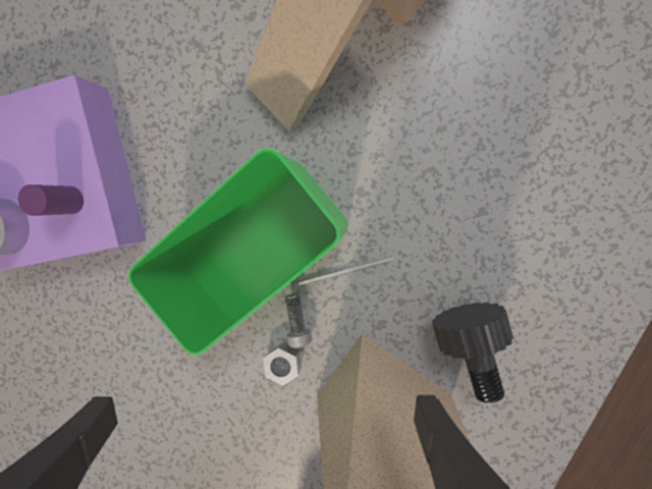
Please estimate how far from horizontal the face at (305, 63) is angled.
About 41°.
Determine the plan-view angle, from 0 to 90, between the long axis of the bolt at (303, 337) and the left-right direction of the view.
About 80°.
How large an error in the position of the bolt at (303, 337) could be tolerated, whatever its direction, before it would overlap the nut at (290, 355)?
About 0.5 cm.
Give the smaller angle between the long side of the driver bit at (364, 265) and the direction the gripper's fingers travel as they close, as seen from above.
About 17°.
